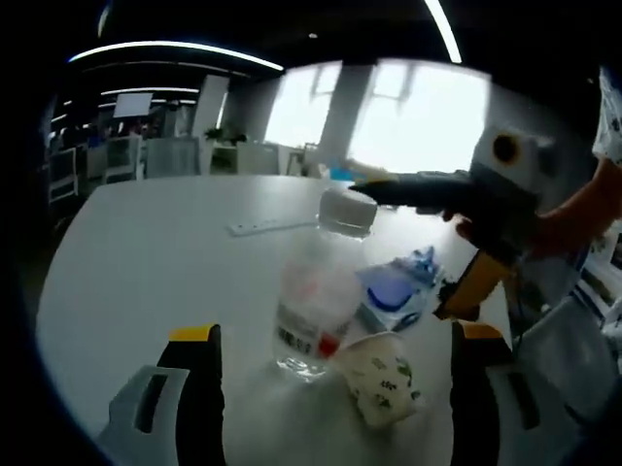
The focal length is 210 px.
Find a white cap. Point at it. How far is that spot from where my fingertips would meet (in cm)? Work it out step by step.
Where the fingertips would meet: pixel (326, 317), depth ≈ 12.4 cm
White cap: pixel (351, 209), depth ≈ 10.8 cm
Ahead = object depth - fingertip depth = 10.8 - 12.4 = -1.6 cm
Right of the fingertips ≈ 1.4 cm
Down from the fingertips ≈ -6.6 cm
Straight-line distance = √(ahead² + right² + down²) = √((-1.6)² + 1.4² + (-6.6)²) = 6.9 cm
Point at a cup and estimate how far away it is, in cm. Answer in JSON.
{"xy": [374, 366], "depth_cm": 14.0}
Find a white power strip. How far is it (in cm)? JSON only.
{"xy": [264, 225], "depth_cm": 47.3}
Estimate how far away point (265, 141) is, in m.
3.947
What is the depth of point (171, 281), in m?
0.227
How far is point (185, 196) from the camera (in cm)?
50.8
